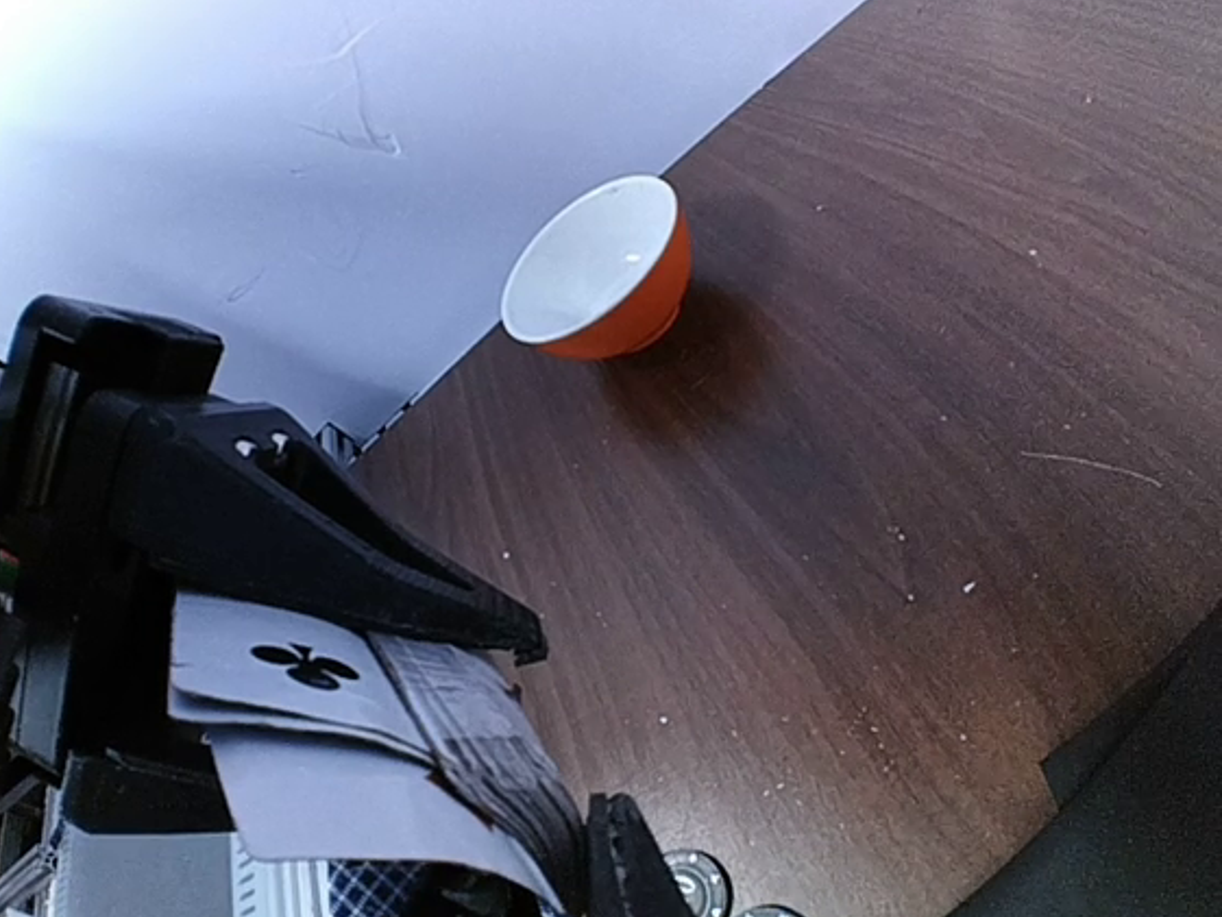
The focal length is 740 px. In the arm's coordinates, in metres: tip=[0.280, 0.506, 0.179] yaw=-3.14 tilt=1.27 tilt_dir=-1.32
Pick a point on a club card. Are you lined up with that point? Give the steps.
Club card: pixel (251, 654)
Going straight down, the gripper lands at: (547, 828)
Gap right in the picture ~ -0.020 m
Gap up in the picture ~ 0.017 m
Picture right, in the arm's axes = (cos(yaw), sin(yaw)) = (cos(-3.14), sin(-3.14)) = (-1.000, -0.002)
Picture up, in the arm's axes = (-sin(yaw), cos(yaw)) = (0.002, -1.000)
Move = gap right * picture right + gap up * picture up = -0.020 * (-1.000, -0.002) + 0.017 * (0.002, -1.000) = (0.020, -0.017) m
Goal = tip + move = (0.280, 0.506) + (0.020, -0.017) = (0.300, 0.489) m
Length of the move = sqrt(0.020**2 + (-0.017)**2) = 0.026 m
Lined up (within 0.02 m)? 0.026 >= 0.02, so no
